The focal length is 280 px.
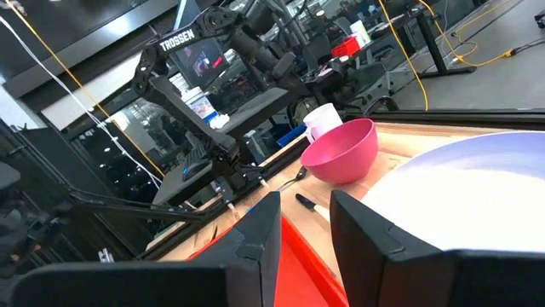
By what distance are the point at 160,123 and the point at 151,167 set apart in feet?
1.920

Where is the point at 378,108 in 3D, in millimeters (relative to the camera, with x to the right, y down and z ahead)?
(260, -117, 709)

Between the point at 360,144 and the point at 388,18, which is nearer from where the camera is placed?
the point at 360,144

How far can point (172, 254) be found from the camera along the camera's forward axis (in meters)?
0.712

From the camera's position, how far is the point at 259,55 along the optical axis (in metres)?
0.604

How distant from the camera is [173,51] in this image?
2.114 ft

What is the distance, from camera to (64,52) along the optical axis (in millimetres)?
3255

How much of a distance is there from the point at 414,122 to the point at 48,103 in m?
4.133

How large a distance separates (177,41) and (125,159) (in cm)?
329.6

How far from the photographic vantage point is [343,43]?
8.431 feet

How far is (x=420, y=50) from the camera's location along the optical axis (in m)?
3.469

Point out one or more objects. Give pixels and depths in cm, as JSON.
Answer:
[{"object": "plate", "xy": [477, 196], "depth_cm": 32.5}]

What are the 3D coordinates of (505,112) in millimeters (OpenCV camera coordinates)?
(336, -62, 402)

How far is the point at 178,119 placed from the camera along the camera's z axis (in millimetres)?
709

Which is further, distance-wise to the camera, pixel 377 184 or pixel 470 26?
pixel 470 26

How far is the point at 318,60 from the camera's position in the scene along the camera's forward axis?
3.059 metres

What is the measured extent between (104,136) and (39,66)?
1066mm

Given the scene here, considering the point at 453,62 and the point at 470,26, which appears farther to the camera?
the point at 470,26
